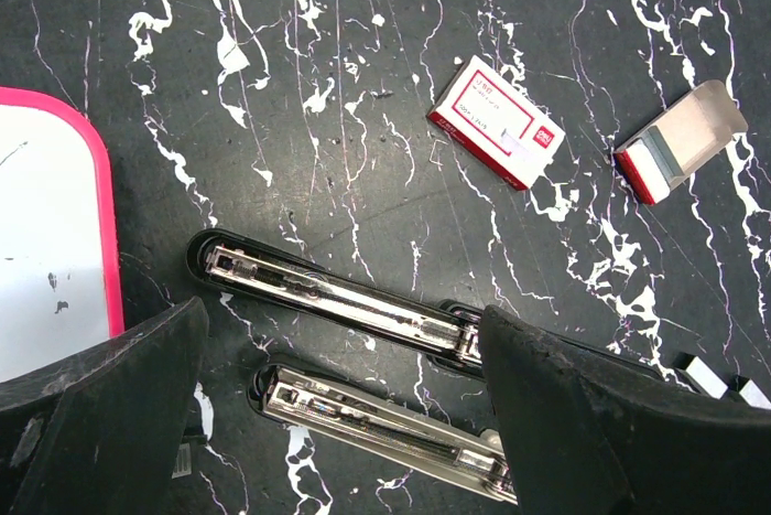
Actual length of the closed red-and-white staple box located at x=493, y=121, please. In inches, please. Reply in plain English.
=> Measured along its longest side, the closed red-and-white staple box located at x=493, y=121 is about 2.8 in.
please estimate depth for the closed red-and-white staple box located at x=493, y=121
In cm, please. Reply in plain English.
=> The z-distance from the camera to the closed red-and-white staple box located at x=493, y=121 is 25.6 cm.
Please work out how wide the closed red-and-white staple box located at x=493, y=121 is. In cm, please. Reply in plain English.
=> Edge to edge, the closed red-and-white staple box located at x=493, y=121 spans 4.1 cm.
